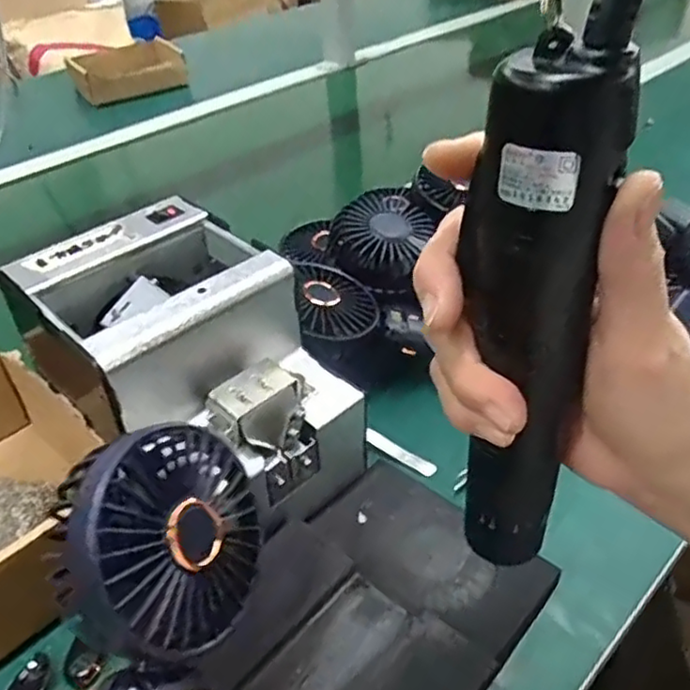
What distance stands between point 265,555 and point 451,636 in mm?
107

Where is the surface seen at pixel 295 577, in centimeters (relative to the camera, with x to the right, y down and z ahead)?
(-2.7, 12.6, 36.3)

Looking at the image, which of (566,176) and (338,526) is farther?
(338,526)

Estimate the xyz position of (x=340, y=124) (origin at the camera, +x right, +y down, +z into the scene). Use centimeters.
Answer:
(-0.9, -40.3, 122.3)

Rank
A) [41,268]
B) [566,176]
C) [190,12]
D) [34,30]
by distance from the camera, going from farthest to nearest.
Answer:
[190,12], [34,30], [41,268], [566,176]

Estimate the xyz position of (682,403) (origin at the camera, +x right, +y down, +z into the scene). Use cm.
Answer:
(11.0, 1.9, 21.9)

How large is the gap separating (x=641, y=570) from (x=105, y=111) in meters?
1.06

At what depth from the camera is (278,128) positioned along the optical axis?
1.21m

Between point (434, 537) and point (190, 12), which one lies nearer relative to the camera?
point (434, 537)

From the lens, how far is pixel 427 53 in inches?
46.67

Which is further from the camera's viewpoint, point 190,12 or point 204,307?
point 190,12

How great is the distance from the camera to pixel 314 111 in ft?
3.92

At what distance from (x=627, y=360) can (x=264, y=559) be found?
0.24 meters

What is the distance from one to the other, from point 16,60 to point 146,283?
2.14 meters

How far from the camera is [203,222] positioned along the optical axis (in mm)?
435

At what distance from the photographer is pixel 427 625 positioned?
0.34m

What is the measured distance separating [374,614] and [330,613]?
23mm

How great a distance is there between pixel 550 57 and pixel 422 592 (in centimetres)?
28.8

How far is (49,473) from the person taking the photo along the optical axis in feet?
1.52

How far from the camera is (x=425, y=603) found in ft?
1.20

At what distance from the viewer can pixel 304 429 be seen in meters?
0.38

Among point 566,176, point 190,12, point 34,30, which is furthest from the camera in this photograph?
point 190,12

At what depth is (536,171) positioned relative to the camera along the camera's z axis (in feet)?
0.60
